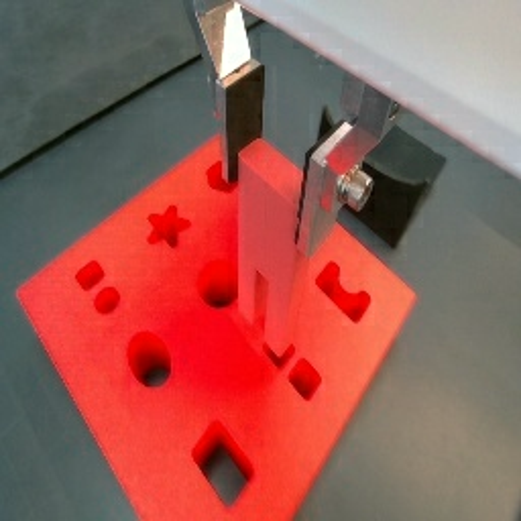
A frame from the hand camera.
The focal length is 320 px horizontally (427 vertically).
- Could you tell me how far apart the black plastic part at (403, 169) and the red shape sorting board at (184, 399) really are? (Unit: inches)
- Close to 13.1 inches.
